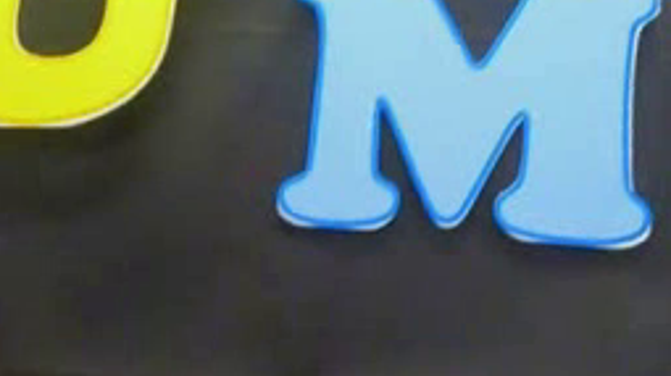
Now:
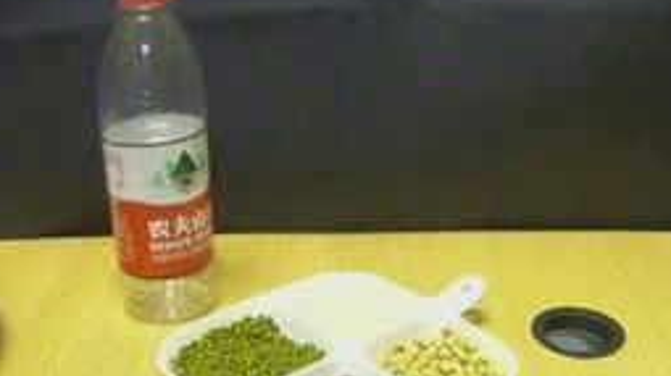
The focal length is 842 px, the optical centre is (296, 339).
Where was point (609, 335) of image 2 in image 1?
out of view
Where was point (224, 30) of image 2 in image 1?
out of view
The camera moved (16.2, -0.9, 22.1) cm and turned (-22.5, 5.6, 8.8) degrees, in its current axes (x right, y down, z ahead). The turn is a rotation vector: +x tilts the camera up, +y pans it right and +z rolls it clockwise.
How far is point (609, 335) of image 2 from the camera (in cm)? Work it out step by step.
Match in image 1: out of view, so can't triangulate
Depth ≈ 47.2 cm
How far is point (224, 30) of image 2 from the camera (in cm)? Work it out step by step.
Match in image 1: out of view, so can't triangulate
Depth ≈ 54.4 cm
